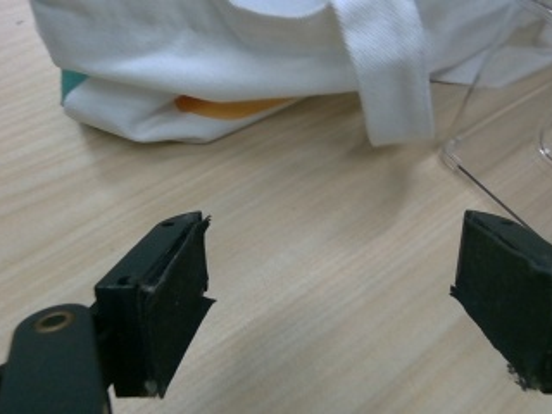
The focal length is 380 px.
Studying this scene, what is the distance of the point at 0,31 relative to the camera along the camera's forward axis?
24.0 cm

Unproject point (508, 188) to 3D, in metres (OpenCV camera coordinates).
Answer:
(0.110, -0.009, 0.169)

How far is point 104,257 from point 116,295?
0.330ft

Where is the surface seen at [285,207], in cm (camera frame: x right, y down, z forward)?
(0.5, 0.0, 16.6)

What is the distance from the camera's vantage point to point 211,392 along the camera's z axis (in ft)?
0.419

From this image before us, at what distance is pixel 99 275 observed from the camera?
15.2 cm

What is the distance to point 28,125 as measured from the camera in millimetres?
197

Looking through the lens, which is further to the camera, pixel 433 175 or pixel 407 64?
pixel 433 175

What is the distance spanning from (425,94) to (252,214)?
8.4 centimetres

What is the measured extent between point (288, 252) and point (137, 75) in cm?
9.3

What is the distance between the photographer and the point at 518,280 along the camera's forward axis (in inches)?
2.45

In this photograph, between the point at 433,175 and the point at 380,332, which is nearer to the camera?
the point at 380,332

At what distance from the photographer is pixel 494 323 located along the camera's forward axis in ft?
0.233

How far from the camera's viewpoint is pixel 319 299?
0.471ft

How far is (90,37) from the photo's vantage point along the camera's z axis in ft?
0.476

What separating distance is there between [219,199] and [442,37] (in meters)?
0.118

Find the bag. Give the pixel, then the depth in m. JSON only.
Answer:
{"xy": [223, 52], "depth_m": 0.150}

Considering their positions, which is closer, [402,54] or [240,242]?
[402,54]
